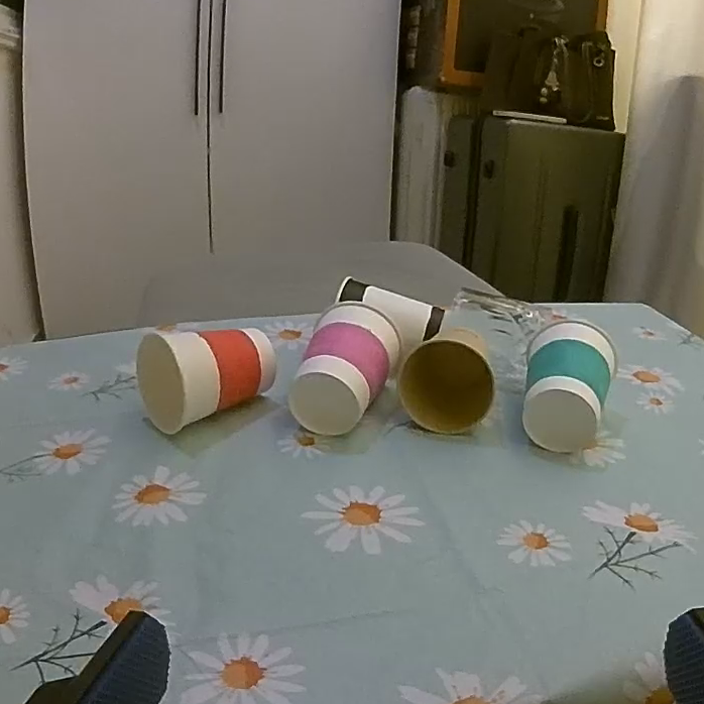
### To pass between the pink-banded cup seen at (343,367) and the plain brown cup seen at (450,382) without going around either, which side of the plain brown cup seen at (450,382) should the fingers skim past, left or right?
left

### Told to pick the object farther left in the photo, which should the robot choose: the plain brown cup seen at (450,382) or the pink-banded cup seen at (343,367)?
the pink-banded cup

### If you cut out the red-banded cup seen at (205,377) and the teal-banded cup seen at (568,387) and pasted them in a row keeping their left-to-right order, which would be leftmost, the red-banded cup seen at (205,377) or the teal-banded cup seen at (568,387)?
the red-banded cup

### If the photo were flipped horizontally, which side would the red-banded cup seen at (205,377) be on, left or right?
right

